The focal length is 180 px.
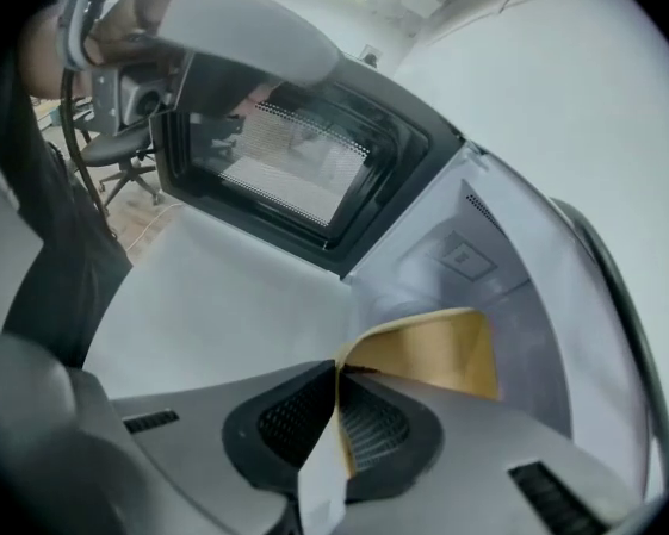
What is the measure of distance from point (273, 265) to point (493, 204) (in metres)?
0.250

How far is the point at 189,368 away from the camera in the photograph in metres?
0.148

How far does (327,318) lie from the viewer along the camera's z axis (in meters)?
0.240

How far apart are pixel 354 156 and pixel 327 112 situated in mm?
48

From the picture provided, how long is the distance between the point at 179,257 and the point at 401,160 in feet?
0.943

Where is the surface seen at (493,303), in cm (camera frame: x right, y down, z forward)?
(29.5, 6.5, 26.6)

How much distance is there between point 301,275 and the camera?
10.10 inches

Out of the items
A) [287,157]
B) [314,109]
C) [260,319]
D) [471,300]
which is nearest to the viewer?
[314,109]

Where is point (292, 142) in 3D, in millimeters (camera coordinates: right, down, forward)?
(-42, -127, 161)

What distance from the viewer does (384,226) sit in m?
0.198

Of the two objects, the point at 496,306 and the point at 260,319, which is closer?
the point at 260,319

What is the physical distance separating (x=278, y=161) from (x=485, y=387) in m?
0.342

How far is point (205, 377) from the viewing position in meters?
0.152

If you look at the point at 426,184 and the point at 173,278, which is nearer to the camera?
the point at 426,184

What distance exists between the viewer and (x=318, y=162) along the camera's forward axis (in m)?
0.171

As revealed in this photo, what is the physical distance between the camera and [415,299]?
260 mm

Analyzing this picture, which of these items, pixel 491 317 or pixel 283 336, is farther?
pixel 491 317

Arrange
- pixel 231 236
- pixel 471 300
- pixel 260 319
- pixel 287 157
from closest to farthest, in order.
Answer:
pixel 287 157 < pixel 260 319 < pixel 231 236 < pixel 471 300

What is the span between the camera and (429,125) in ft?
0.384

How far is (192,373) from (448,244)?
13.76 inches

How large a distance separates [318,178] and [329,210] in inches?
1.55

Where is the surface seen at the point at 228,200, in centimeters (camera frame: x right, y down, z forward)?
(-14.6, -9.3, 22.1)

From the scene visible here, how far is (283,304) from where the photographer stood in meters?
0.227
